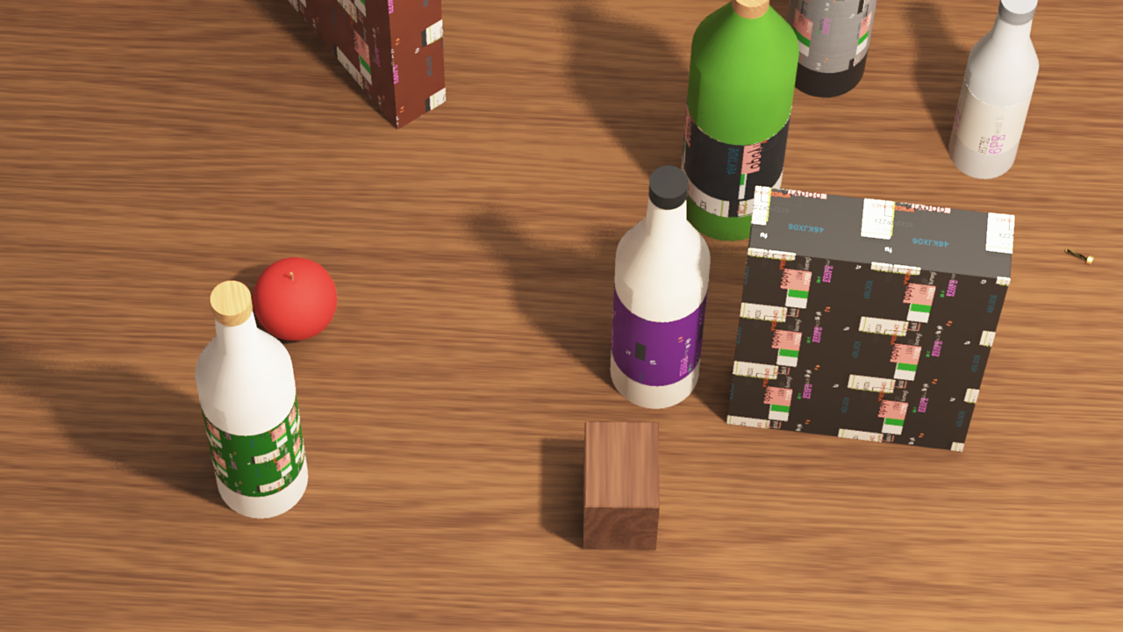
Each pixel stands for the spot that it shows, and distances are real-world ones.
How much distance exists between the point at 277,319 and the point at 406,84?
0.253 m

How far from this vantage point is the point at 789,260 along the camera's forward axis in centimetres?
225.2

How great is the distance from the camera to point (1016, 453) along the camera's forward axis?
2.485m

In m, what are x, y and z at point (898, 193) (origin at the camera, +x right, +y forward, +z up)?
(0.299, 2.611, 0.109)

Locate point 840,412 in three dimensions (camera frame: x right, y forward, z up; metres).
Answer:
(0.232, 2.453, -0.081)

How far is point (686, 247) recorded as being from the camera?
2.320 meters

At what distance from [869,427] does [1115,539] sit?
0.731 feet

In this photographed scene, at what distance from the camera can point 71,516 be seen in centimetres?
244.8

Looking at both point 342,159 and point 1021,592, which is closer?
point 1021,592

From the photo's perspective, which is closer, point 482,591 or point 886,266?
point 886,266

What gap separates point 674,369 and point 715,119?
210 mm

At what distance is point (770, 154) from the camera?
97.69 inches

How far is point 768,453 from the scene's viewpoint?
248.3cm

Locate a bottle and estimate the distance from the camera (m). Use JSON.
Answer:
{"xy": [737, 114], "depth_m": 2.411}

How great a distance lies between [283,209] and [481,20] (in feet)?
0.875

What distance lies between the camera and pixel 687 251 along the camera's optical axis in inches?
91.43

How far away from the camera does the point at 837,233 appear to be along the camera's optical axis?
2.253 metres
